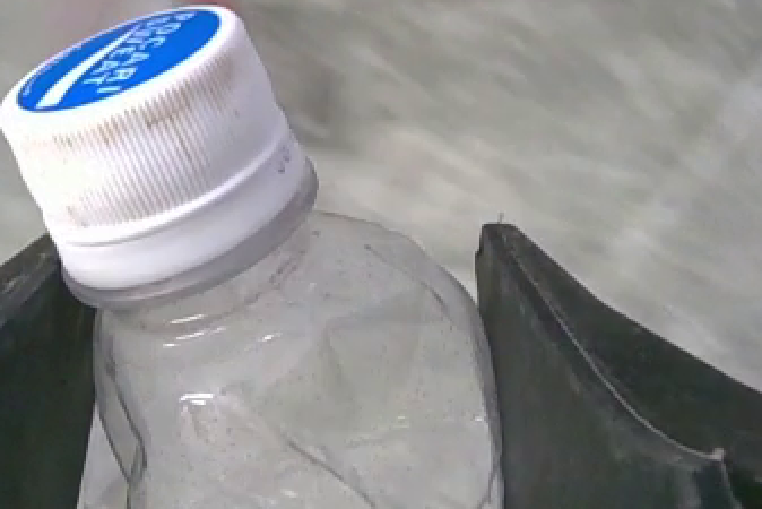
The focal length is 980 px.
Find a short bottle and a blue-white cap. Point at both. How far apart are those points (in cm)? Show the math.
Short bottle: at (292, 492), depth: about 11.7 cm
Blue-white cap: at (145, 130), depth: about 10.7 cm
Offset across the image: about 4.6 cm
Depth offset = 11.7 - 10.7 = 1.0 cm
Straight-line distance = sqrt(offset across the image^2 + depth offset^2) = sqrt(4.6^2 + 1.0^2) = 4.7 cm
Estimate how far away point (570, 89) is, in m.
0.400
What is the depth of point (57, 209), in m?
0.113
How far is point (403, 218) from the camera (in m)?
0.414
